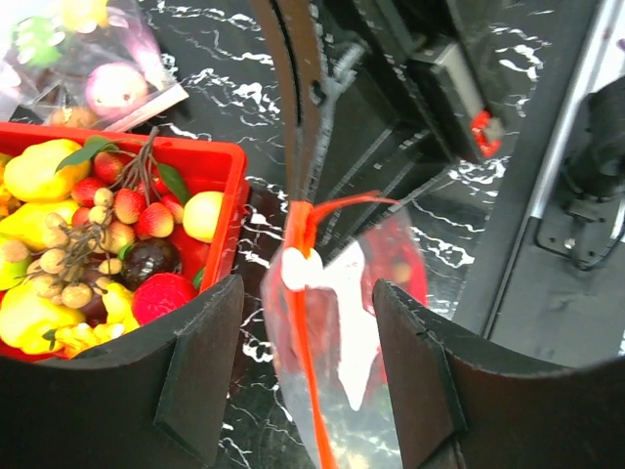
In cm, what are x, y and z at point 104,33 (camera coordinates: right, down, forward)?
(-27.6, -26.9, 49.5)

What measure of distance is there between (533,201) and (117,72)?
0.535 metres

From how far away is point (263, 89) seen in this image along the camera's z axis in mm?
524

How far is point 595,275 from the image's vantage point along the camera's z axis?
40.0 cm

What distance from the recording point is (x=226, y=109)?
0.525m

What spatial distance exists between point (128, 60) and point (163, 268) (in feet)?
0.951

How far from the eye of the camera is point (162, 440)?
0.241ft

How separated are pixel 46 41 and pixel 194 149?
0.275 meters

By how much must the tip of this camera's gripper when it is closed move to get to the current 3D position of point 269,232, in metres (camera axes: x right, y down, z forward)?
(-0.054, -0.027, 0.323)

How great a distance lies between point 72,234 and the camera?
397mm

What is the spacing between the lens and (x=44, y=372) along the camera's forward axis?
0.043 meters

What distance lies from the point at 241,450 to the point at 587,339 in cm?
38.4

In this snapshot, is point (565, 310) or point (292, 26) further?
point (565, 310)

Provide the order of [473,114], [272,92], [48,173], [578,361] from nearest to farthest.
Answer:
[473,114] → [578,361] → [48,173] → [272,92]

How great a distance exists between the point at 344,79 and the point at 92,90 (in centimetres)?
48.1

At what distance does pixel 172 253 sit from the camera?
1.436 feet

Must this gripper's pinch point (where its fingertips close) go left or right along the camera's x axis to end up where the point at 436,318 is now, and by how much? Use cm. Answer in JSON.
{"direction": "right", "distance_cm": 3.4}

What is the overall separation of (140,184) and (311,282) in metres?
0.389

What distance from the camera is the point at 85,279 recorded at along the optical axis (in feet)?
1.365

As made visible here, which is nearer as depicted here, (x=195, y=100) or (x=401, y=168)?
(x=401, y=168)

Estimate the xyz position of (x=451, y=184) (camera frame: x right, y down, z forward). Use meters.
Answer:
(0.164, -0.064, 0.452)

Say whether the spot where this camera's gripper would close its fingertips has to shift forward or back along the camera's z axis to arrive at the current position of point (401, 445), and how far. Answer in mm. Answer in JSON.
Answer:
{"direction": "back", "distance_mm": 45}

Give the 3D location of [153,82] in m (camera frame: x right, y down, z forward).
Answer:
(-0.215, -0.209, 0.508)

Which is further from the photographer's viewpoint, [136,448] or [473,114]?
[473,114]

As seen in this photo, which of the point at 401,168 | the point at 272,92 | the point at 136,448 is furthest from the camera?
the point at 272,92

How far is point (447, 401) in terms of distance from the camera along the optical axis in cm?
6.9

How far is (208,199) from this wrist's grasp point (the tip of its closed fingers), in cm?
30.8
